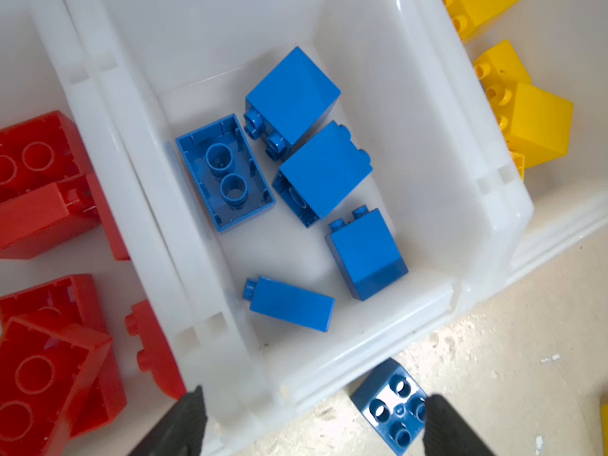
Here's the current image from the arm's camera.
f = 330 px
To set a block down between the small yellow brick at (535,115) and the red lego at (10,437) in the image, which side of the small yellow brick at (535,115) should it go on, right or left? Left.
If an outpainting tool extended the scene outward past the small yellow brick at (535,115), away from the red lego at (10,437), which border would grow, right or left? Right.
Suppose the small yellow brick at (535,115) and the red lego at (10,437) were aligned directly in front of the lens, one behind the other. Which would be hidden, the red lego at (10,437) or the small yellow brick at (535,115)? The small yellow brick.
